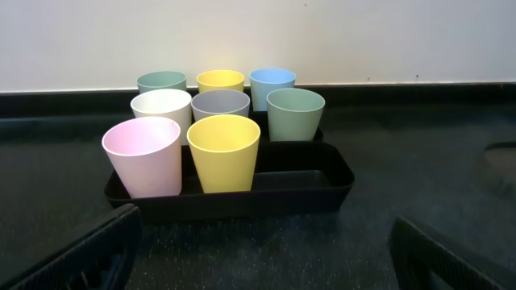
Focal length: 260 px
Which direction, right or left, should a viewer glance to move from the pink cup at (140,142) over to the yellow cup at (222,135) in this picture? right
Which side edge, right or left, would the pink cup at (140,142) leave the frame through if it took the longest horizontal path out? right
